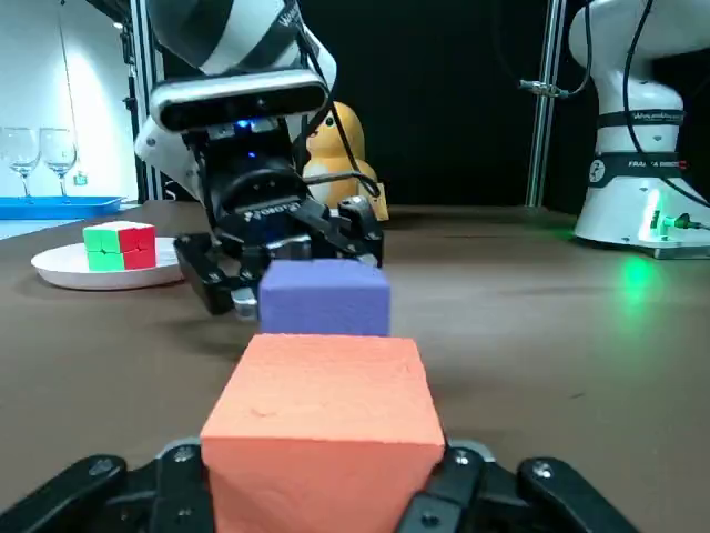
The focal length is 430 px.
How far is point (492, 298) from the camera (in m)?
0.425
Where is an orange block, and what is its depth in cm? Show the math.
Pixel: (322, 433)
Edges: (202, 434), (442, 434)
Apparent size = 442 − 202 = 240 px
Actual size ≈ 6.4 cm
Depth = focal length × actual size ÷ apparent size = 430 × 6.4 ÷ 240 = 11.5 cm
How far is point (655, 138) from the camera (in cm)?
63.3
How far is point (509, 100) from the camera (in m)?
1.286
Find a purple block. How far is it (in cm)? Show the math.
Pixel: (324, 297)
Edges: (260, 295), (389, 298)
Apparent size = √((389 − 260)² + (298 − 295)²) = 129 px
Actual size ≈ 6.0 cm
Depth = focal length × actual size ÷ apparent size = 430 × 6.0 ÷ 129 = 20.0 cm
